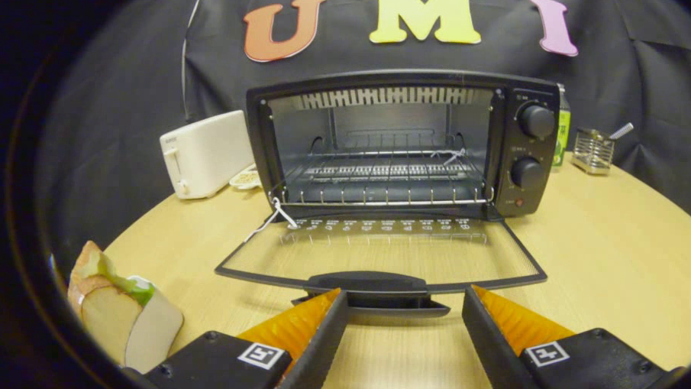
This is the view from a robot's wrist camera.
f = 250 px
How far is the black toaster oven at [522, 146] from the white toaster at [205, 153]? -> 540mm
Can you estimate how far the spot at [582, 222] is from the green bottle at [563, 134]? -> 241mm
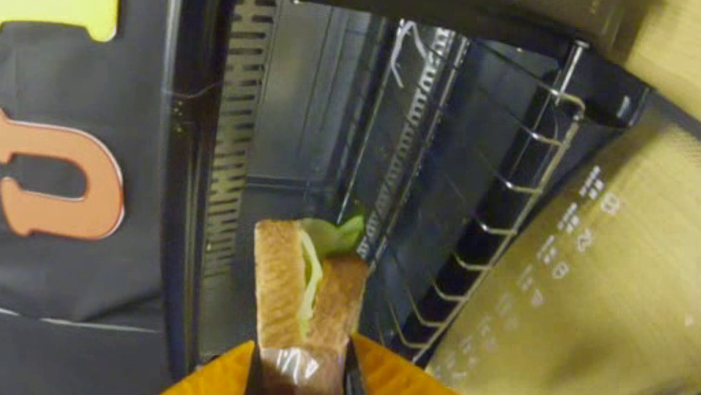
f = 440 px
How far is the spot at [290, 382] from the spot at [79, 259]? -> 817mm
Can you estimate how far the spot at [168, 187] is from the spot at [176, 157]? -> 14mm
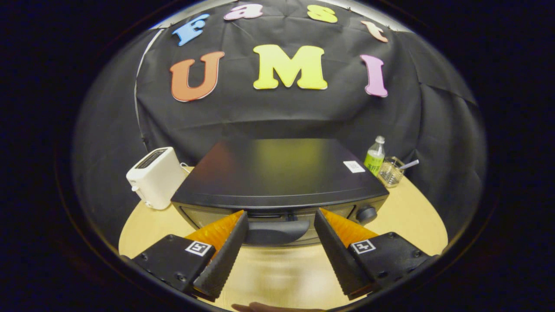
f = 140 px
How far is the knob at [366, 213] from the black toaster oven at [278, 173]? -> 154mm
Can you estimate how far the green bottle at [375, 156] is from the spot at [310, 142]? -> 236mm
